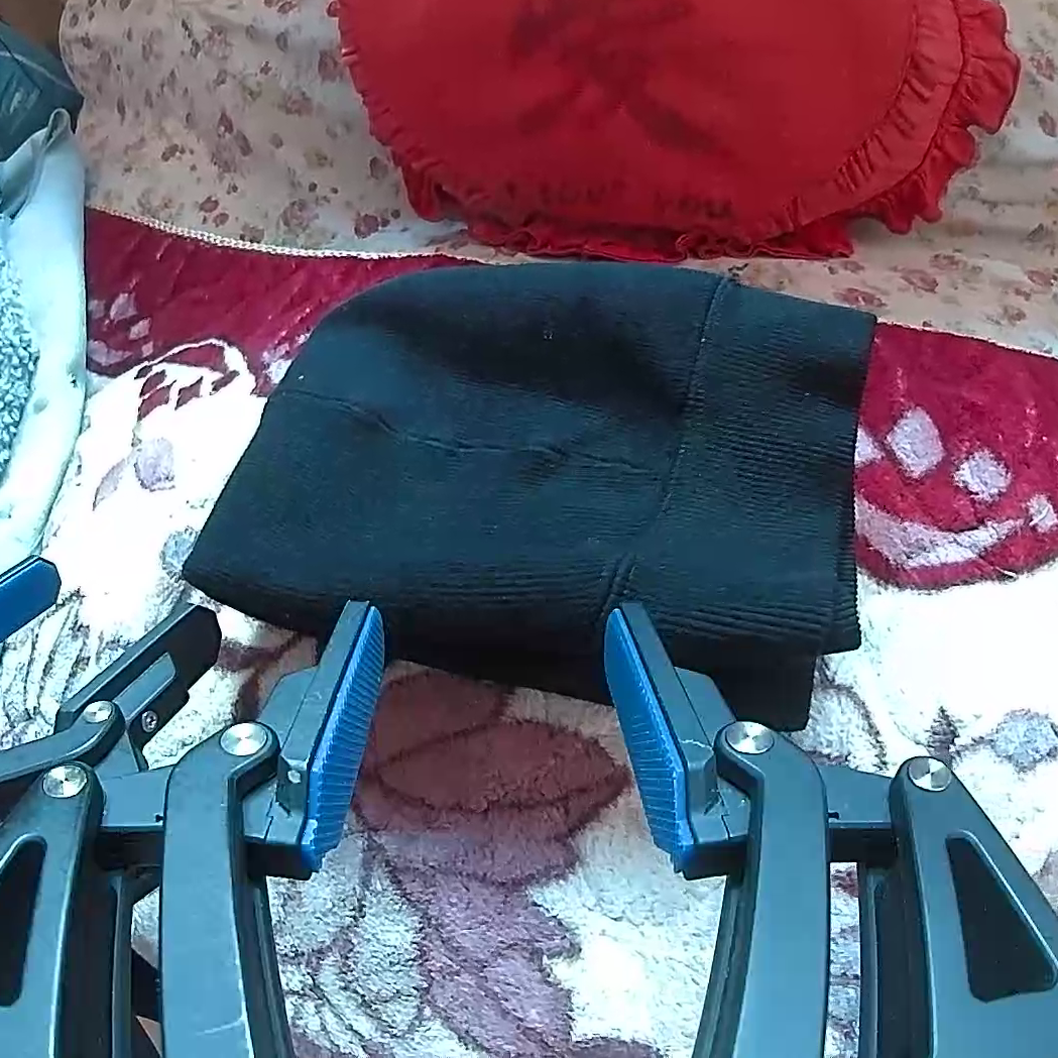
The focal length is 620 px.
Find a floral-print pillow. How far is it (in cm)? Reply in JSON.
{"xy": [238, 50], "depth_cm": 47.6}
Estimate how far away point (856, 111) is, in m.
0.25
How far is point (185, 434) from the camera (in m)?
0.32
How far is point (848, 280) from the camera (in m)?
0.30
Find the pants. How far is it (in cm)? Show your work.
Pixel: (541, 464)
Opposite edges: (508, 679), (578, 261)
Span in the image = √((578 − 508)² + (679 − 261)²) = 424 px
Physical span ≈ 13.5 cm
Distance = focal length × physical span / span in the image = 620 × 13.5 / 424 = 19.7 cm
